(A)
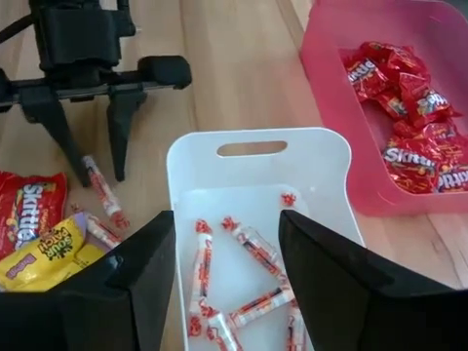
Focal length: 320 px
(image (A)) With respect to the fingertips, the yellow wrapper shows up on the left side of the frame.
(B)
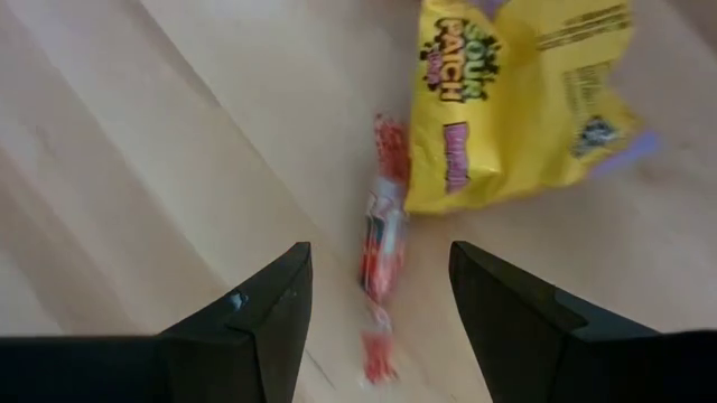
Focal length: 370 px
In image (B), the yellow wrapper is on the right.
